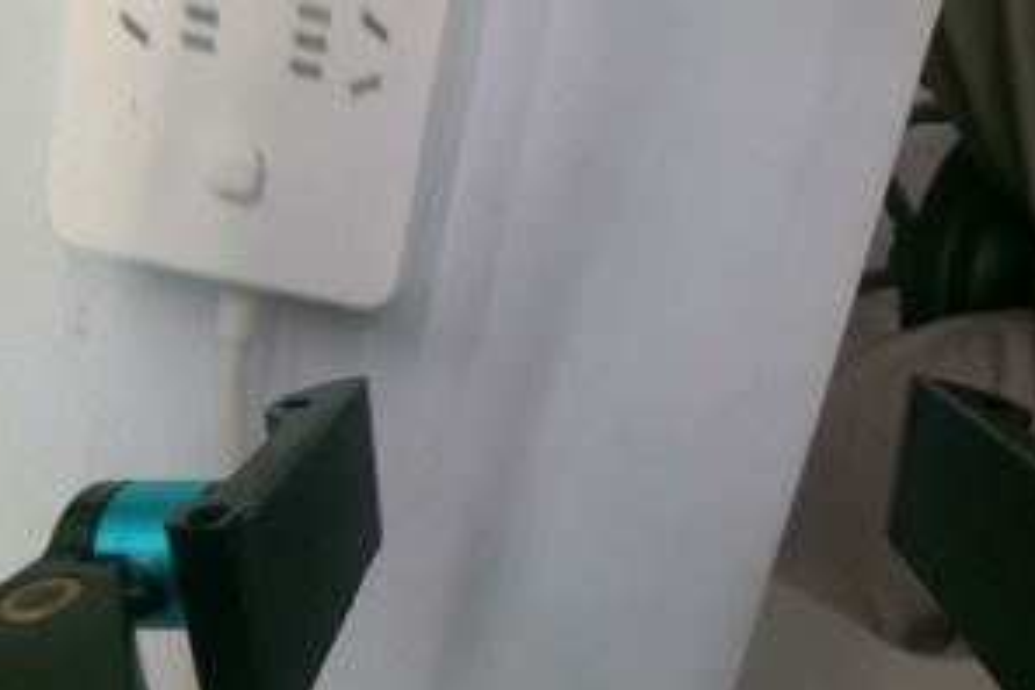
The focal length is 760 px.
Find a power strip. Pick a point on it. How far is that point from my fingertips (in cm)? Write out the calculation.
Where the fingertips would meet: pixel (635, 431), depth ≈ 11.2 cm
Power strip: pixel (259, 144), depth ≈ 18.2 cm
Ahead = object depth - fingertip depth = 18.2 - 11.2 = 7.0 cm
Right of the fingertips ≈ -8.5 cm
Down from the fingertips ≈ -6.8 cm
Total distance = √(ahead² + right² + down²) = √(7.0² + (-8.5)² + (-6.8)²) = 12.9 cm
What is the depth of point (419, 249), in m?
0.218
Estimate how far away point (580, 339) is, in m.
0.227
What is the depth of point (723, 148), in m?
0.218
